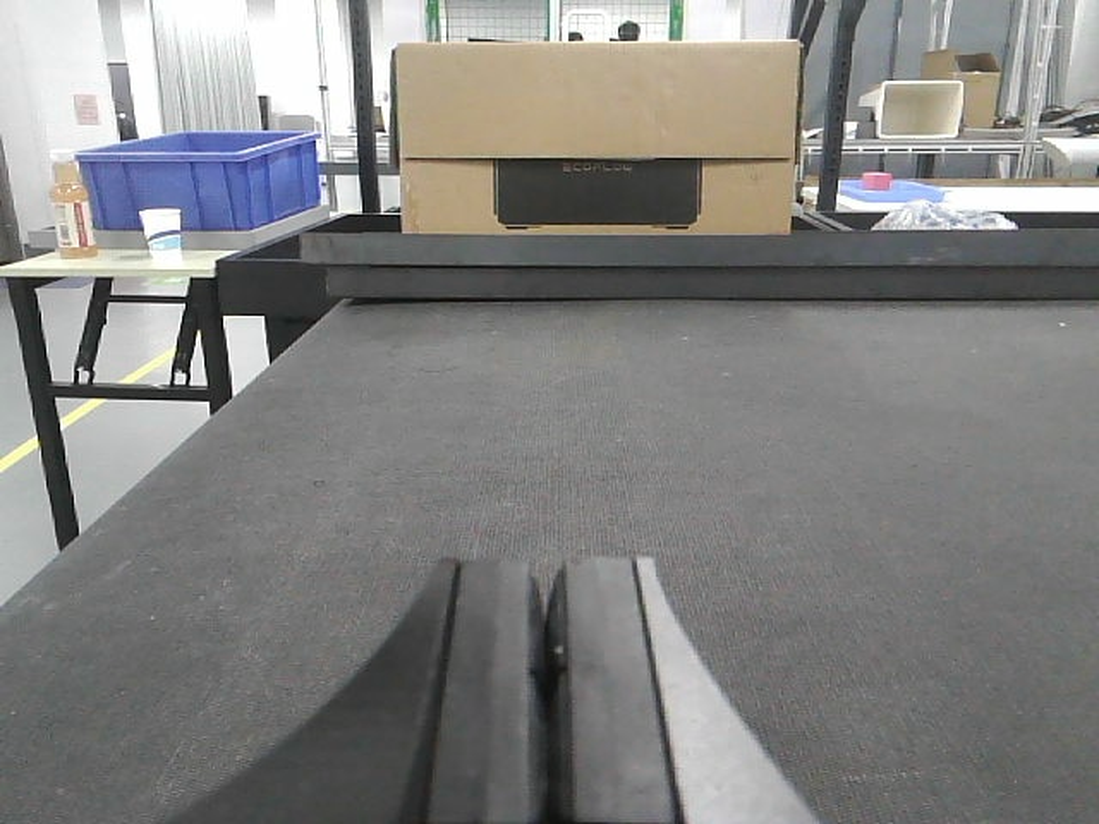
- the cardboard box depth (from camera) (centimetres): 97
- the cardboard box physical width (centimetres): 21
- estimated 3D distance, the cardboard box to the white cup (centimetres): 91
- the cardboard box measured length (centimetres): 46
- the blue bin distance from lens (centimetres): 157
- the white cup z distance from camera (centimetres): 151
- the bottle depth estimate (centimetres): 152
